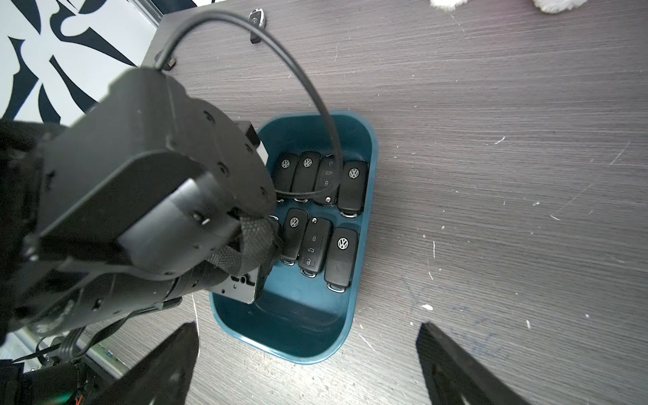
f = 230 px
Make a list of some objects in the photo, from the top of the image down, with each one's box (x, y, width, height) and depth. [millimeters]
- black car key: [248, 8, 18, 36]; 470 mm
- black car key: [291, 152, 30, 41]; 310 mm
- black car key: [313, 155, 26, 51]; 294 mm
- black car key: [338, 161, 30, 56]; 275 mm
- black car key: [298, 217, 34, 61]; 273 mm
- black car key: [324, 228, 34, 65]; 254 mm

